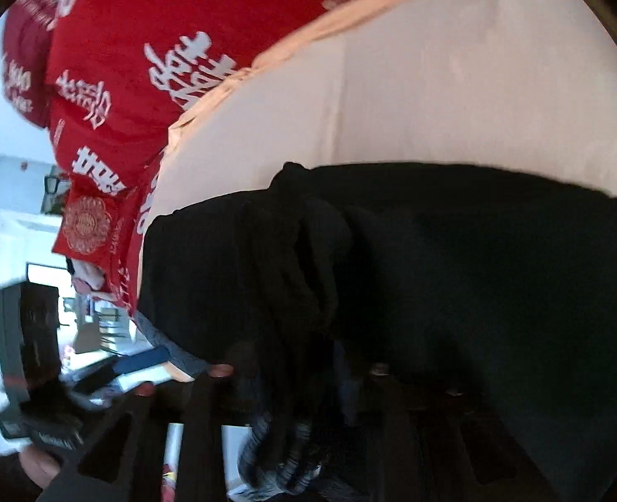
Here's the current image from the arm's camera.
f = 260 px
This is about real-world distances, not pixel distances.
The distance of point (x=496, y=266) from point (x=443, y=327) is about four centimetres.
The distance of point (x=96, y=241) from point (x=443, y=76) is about one hundred thirty-three centimetres.
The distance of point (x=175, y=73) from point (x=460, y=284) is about fifty-six centimetres.
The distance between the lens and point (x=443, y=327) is ten centimetres.
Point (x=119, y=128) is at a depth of fifty-four centimetres.
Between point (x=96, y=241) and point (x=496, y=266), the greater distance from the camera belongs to point (x=96, y=241).
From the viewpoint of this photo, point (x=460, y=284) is ten centimetres away.
